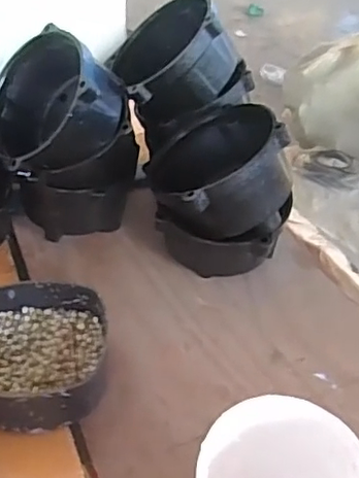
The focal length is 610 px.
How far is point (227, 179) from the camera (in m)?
0.527
